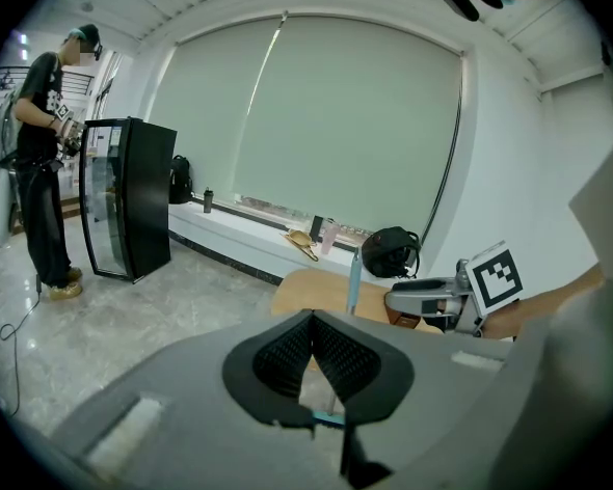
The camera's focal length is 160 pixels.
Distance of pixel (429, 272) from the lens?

around 38.6 in

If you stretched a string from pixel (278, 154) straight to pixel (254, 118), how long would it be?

around 15.9 in

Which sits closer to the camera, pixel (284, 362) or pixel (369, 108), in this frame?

pixel (284, 362)

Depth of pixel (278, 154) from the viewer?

around 43.8 in

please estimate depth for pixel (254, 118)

around 41.1 in

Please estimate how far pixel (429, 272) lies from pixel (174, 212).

around 91.6 in

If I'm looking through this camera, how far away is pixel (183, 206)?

around 53.1 in

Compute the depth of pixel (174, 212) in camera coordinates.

around 51.1 in

